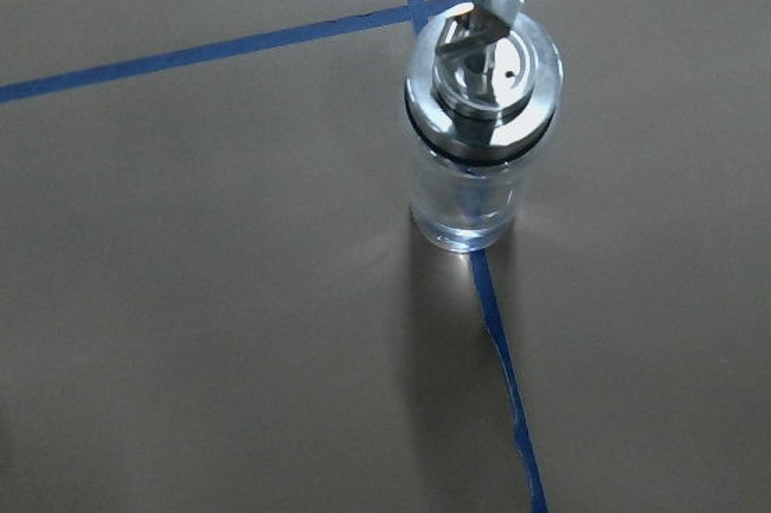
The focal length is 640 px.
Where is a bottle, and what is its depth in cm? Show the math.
Pixel: (484, 75)
Edges: (404, 97), (552, 126)
Size in the image = √((552 - 404)² + (126 - 97)²) = 151 px
Actual size ≈ 5.2 cm
Depth = focal length × actual size / size in the image = 640 × 5.2 / 151 = 22.0 cm
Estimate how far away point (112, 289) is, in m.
0.356
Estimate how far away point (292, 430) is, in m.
0.347
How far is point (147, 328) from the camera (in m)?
0.353
